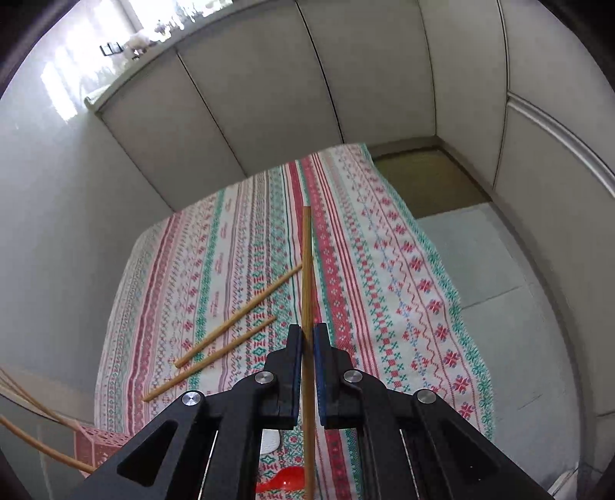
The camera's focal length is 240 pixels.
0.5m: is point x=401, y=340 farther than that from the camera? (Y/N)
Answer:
N.
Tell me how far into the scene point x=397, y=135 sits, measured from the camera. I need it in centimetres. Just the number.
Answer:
79
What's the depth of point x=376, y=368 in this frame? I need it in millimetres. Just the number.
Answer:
202
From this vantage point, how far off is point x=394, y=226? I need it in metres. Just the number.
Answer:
0.29
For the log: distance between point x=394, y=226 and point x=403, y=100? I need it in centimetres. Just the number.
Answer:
73
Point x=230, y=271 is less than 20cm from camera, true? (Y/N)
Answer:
N.
